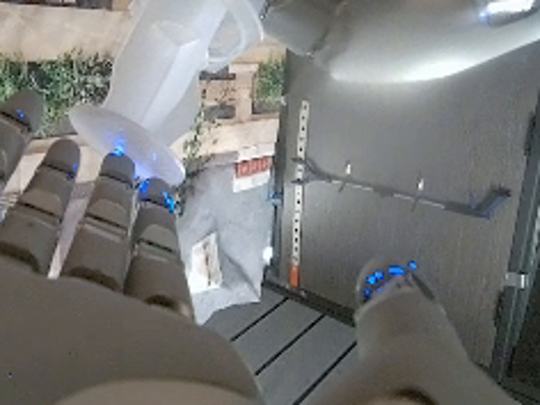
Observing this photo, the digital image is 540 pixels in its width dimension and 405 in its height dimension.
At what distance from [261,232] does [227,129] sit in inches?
13.36

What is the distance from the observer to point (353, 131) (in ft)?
7.988

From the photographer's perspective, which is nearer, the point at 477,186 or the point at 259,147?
the point at 259,147

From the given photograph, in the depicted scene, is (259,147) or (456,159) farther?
(456,159)

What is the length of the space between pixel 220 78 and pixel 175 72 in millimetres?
896

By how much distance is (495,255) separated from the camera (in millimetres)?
2237

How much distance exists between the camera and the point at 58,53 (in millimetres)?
704

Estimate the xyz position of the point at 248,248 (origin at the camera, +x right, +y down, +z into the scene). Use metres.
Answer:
(-0.065, 0.103, 1.320)

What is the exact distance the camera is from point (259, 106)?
1.211 metres

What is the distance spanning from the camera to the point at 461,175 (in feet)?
7.316

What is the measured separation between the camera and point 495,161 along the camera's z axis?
2149 millimetres

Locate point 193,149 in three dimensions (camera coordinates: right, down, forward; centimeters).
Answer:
(-15.6, -9.8, 101.9)

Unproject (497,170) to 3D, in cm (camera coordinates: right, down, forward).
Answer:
(78.6, -12.1, 215.4)

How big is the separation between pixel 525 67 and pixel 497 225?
538 millimetres

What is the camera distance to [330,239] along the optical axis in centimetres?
263.5

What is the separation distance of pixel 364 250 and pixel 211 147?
5.221 ft

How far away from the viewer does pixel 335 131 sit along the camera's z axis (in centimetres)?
248.2

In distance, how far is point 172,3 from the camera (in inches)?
7.09

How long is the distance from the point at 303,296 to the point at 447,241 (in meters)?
0.774

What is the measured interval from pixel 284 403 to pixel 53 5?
1.806 metres
